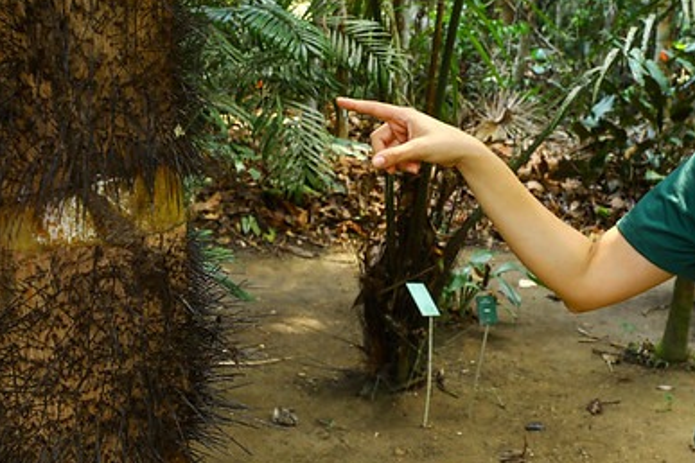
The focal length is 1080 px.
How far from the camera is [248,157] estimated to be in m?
6.06

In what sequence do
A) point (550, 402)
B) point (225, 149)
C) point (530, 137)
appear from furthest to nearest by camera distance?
point (530, 137), point (225, 149), point (550, 402)

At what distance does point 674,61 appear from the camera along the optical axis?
20.4 feet

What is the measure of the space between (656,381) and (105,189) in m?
3.39

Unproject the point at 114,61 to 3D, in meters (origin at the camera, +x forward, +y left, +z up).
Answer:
(1.37, 0.29, 0.21)

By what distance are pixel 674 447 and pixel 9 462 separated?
2820mm

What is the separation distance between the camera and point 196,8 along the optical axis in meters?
1.59

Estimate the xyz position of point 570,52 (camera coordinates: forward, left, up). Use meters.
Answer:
(11.09, -2.34, 1.88)

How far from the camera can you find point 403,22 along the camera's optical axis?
6.11 m

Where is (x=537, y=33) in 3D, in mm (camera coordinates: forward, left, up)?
(11541, -2075, 2168)

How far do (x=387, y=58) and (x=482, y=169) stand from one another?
2506mm

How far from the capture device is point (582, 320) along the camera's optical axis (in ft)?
16.7

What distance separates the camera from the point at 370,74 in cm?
433

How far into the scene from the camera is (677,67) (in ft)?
20.7

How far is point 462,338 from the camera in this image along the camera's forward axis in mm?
4728

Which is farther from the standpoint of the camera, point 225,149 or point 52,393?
point 225,149

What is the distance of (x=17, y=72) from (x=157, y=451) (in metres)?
0.53

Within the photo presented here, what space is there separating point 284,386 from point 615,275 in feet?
8.78

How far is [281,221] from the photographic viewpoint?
6.38m

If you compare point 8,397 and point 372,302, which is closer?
point 8,397

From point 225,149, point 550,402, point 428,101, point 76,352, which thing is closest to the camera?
point 76,352

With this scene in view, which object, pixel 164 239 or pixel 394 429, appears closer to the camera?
pixel 164 239

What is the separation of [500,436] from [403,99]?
1.31m
